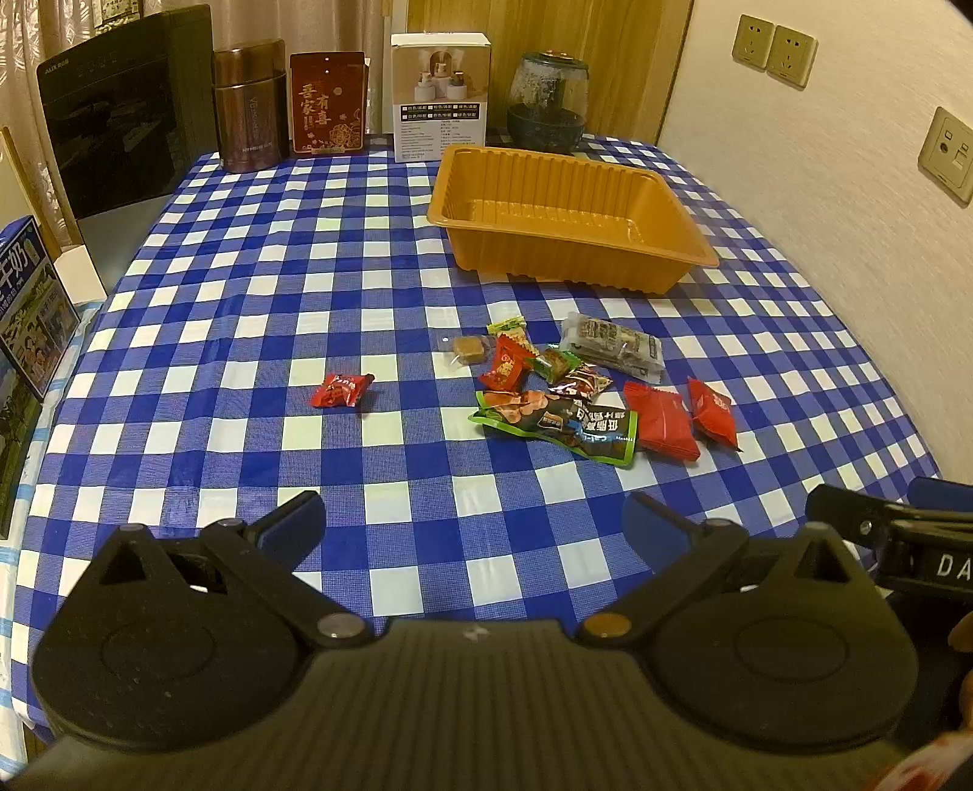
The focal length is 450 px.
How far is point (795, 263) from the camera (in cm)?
51.9
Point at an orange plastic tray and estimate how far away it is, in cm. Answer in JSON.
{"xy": [518, 212], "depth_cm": 51.4}
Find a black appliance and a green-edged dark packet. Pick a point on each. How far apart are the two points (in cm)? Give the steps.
Black appliance: at (126, 143), depth ≈ 59.9 cm
Green-edged dark packet: at (596, 432), depth ≈ 29.0 cm
Offset across the image ≈ 92.1 cm
Depth offset = 59.9 - 29.0 = 30.9 cm
Straight-line distance = sqrt(offset across the image^2 + depth offset^2) = sqrt(92.1^2 + 30.9^2) = 97.1 cm
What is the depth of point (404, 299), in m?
0.39
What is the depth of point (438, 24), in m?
0.54
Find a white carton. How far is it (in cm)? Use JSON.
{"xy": [441, 72], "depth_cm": 50.0}
